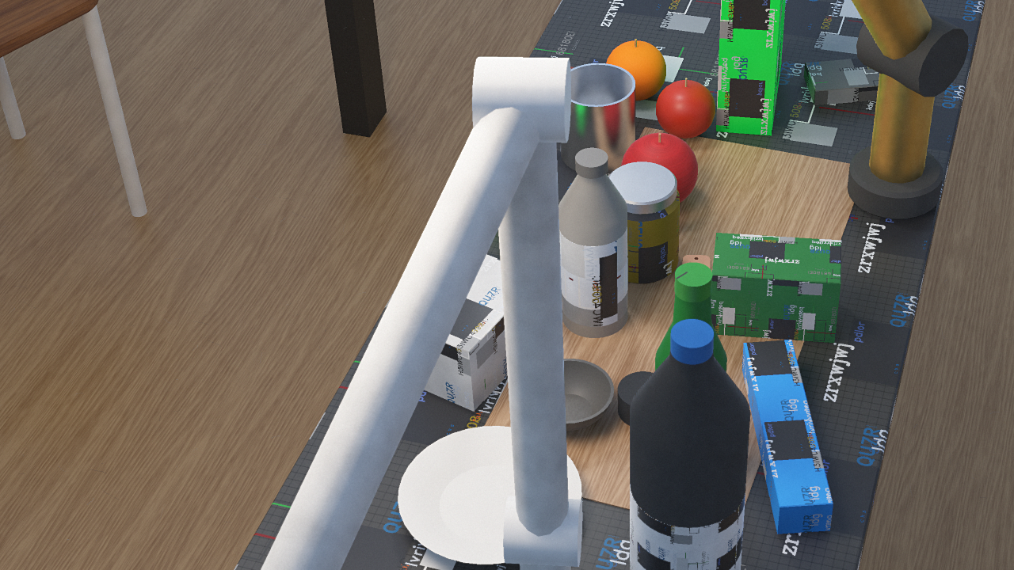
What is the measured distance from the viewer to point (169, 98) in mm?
3270

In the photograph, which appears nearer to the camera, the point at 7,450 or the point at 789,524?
the point at 789,524

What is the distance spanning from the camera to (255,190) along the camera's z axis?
119.26 inches

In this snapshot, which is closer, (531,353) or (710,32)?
(531,353)

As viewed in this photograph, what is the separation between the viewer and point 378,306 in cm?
276.9

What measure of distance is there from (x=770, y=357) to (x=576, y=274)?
0.648 feet

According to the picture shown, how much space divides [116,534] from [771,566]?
130.1cm

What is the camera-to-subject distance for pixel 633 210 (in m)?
1.609

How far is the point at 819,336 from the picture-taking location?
158.9 cm

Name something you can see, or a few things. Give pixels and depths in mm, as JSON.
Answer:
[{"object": "box", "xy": [840, 81], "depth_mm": 1890}]

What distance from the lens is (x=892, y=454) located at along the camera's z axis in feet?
8.067

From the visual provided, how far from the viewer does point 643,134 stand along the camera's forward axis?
1.866 meters

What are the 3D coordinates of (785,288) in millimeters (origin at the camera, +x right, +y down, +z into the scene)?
(262, 3, 1557)

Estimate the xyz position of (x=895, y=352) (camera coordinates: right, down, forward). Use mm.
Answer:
(371, 65, 1581)

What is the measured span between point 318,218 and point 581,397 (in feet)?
4.869

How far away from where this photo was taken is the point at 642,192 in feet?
5.294

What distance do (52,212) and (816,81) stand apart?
1.628m
